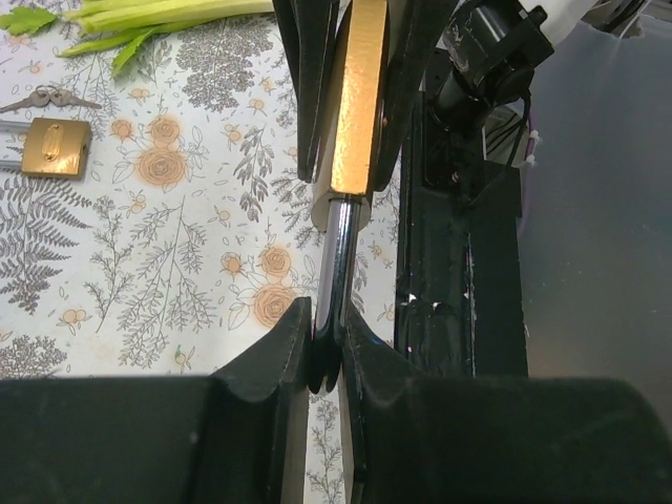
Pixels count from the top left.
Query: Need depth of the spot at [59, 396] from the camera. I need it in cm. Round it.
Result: 3
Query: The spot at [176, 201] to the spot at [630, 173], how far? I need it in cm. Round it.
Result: 53
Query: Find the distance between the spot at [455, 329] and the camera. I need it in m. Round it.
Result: 0.39
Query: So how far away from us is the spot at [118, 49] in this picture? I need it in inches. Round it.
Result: 17
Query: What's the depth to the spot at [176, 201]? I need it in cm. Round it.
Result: 38
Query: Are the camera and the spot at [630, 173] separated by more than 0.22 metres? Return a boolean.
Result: true
